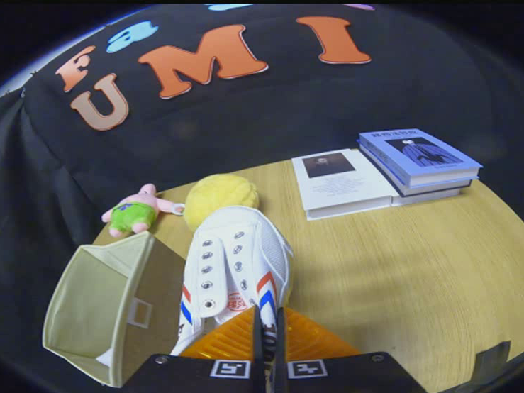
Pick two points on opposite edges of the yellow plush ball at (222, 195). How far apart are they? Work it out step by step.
Actual span ≈ 14.1 cm
Edge pixels: (184, 209), (254, 184)
Span in pixels = √((254 - 184)² + (209 - 184)²) = 74 px
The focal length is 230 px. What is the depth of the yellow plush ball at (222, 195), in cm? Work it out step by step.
Depth = focal length × actual span / span in pixels = 230 × 14.1 / 74 = 43.8 cm
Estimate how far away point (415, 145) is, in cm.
43.9
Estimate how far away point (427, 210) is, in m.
0.373
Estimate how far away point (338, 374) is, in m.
0.064
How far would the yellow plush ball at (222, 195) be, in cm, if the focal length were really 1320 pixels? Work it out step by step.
Depth = focal length × actual span / span in pixels = 1320 × 14.1 / 74 = 251.5 cm
